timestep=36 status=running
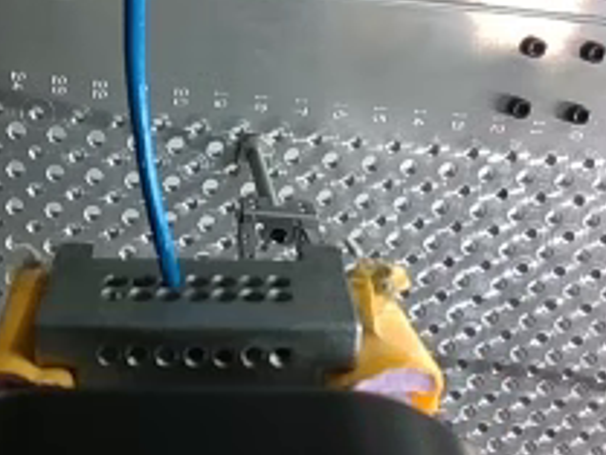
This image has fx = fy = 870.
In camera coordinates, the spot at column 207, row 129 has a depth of 46 cm.
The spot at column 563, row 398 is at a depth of 53 cm.
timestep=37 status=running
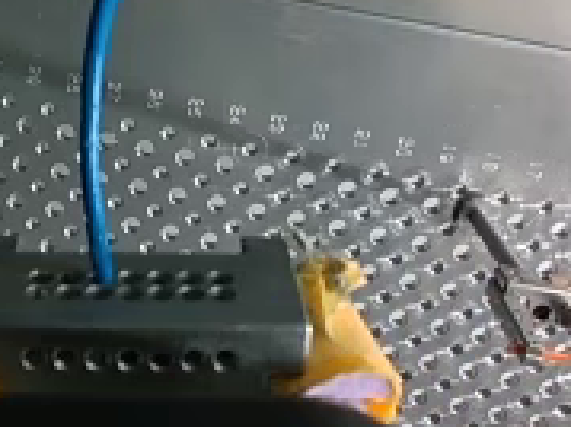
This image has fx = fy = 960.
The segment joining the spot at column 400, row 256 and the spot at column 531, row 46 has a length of 12 cm.
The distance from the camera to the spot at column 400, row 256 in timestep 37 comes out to 51 cm.
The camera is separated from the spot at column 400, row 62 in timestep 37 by 48 cm.
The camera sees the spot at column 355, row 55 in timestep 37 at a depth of 47 cm.
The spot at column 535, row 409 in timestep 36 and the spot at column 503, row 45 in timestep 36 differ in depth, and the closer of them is the spot at column 503, row 45 in timestep 36.
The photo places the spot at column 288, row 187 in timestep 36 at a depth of 47 cm.
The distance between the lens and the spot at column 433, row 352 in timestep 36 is 52 cm.
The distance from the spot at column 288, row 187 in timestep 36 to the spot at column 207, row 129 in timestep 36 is 5 cm.
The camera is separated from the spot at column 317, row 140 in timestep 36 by 47 cm.
